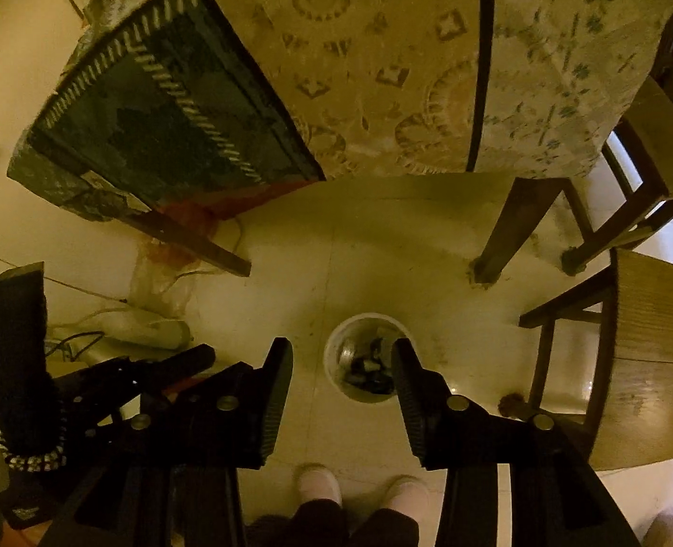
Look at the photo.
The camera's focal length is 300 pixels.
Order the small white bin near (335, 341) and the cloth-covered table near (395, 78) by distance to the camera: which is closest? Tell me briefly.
The cloth-covered table.

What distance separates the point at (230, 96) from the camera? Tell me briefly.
Approximately 16.4cm.

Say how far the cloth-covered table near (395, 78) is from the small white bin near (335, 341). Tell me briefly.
Around 50.5cm, point to point.

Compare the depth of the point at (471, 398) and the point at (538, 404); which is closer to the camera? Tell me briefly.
Closer: the point at (538, 404)

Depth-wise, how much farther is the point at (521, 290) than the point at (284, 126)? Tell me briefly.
Around 43.4cm, I think.

